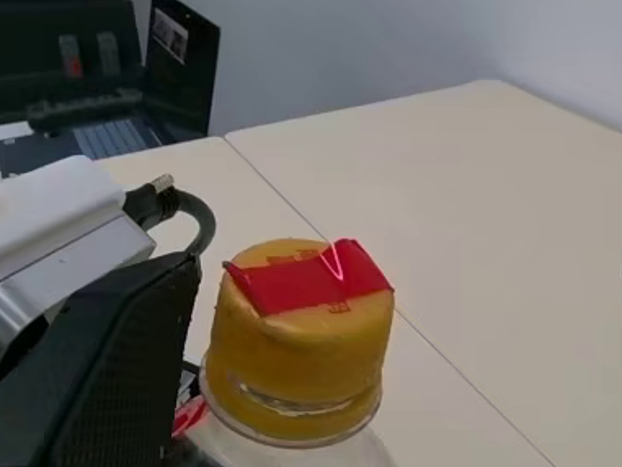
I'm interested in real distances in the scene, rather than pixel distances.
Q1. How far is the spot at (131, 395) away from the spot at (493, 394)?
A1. Approximately 32.2 centimetres.

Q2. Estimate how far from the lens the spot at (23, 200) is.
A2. I'd say 12.2 centimetres.

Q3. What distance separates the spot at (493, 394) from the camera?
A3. It's roughly 36.3 centimetres from the lens.

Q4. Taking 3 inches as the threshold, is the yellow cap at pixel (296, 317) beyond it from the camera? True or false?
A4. true

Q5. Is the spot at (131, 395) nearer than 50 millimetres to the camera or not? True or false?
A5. false

